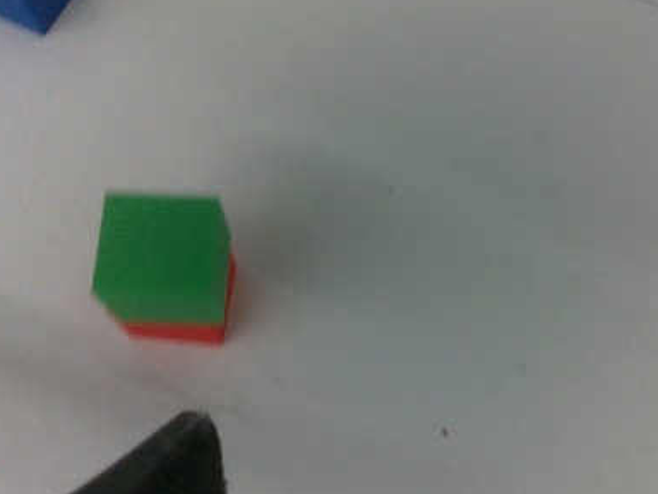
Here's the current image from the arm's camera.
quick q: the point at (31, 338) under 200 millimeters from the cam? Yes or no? no
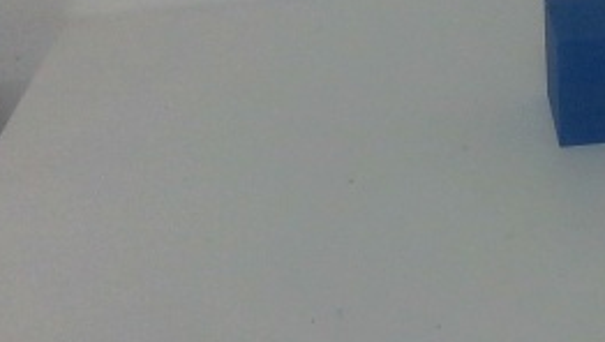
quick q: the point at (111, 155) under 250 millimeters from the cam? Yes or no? no
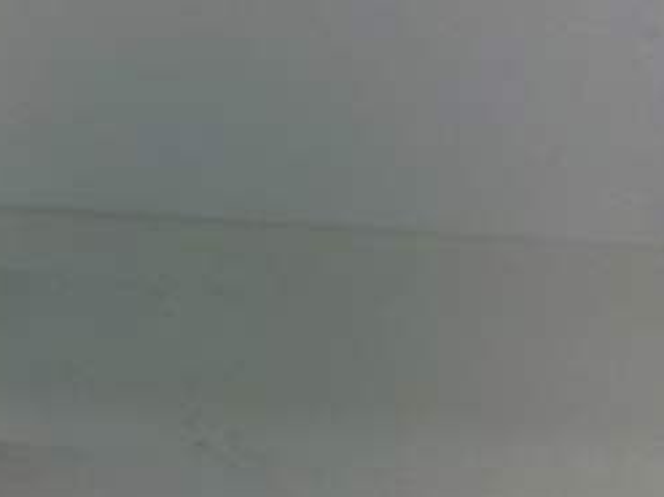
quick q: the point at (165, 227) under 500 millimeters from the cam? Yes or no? no
